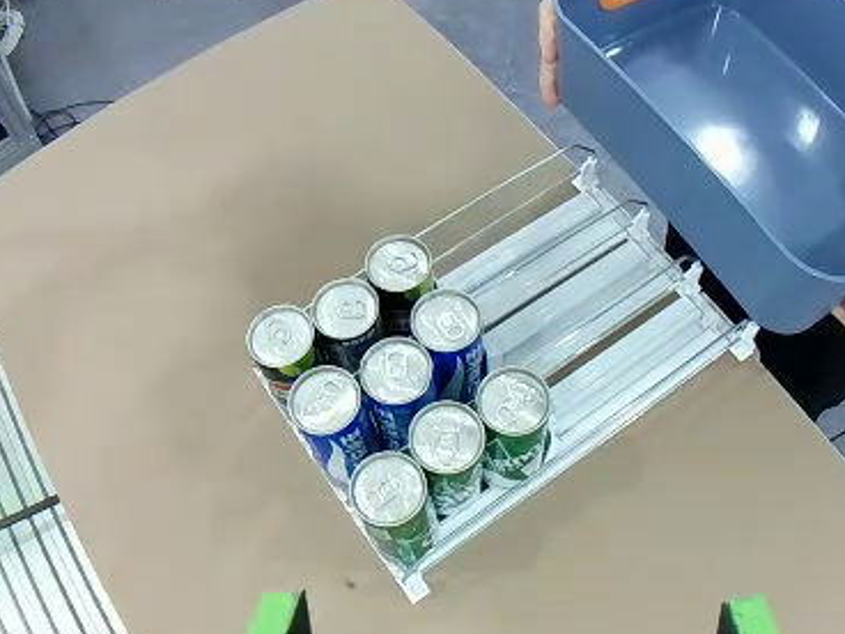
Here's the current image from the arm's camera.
(1) what's the real distance the bare rails near [593, 295] to the cans near [398, 396]
Roughly is fine. Spell it out.
Solution: twenty-six centimetres
(2) How wide do my fingers need to spread to hold the cans near [398, 396]? Roughly is fine. Spell it out.
Solution: five centimetres
(3) closest to cam between the bare rails near [593, 295] and the cans near [398, 396]?
Solution: the cans
(4) Give the depth of the empty blue bin near [777, 95] relative to the camera. Roughly is fine. Spell it out.
Solution: fifty-eight centimetres
